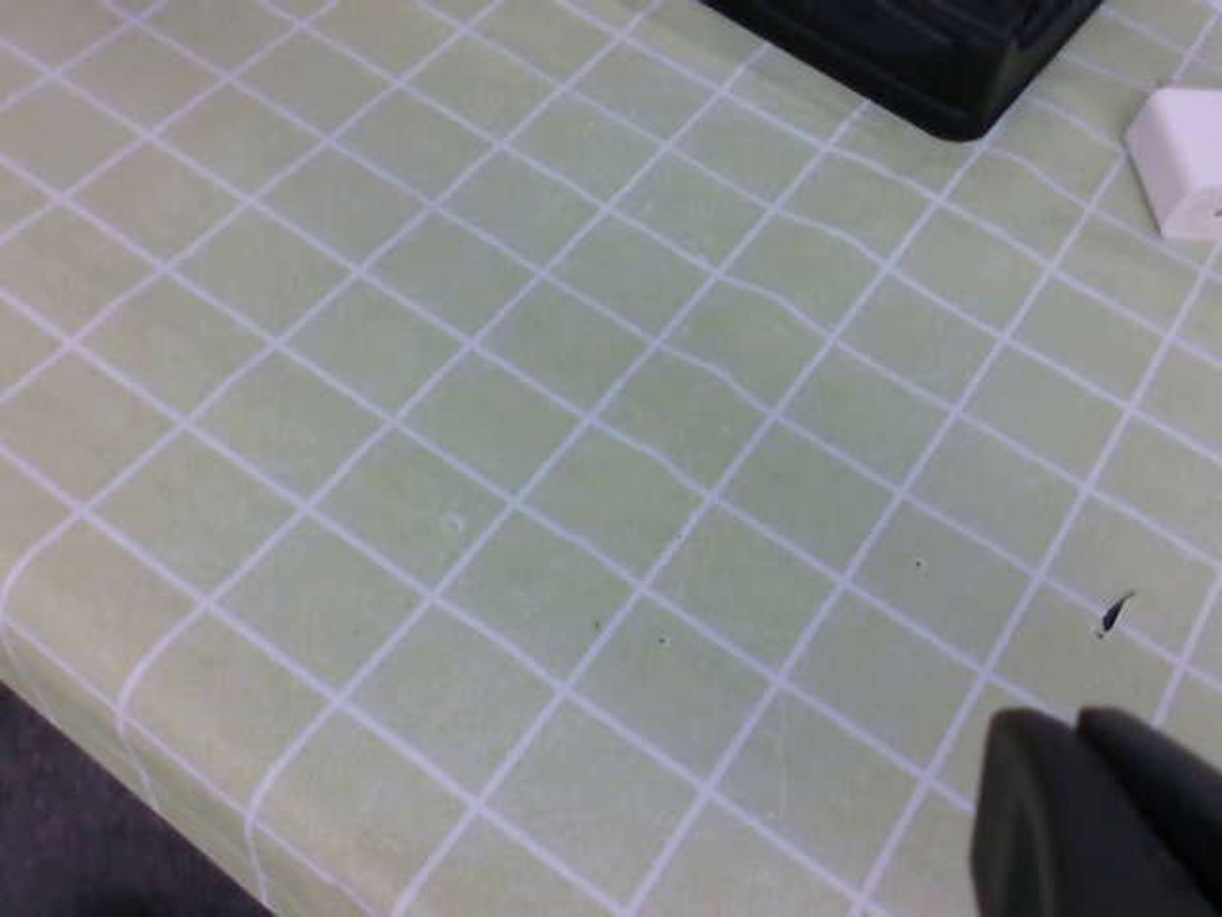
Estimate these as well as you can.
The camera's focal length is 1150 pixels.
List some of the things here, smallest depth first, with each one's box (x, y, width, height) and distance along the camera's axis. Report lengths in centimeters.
white plastic box: [1125, 88, 97, 153]; 44.6 cm
black plastic tray: [703, 0, 399, 141]; 45.1 cm

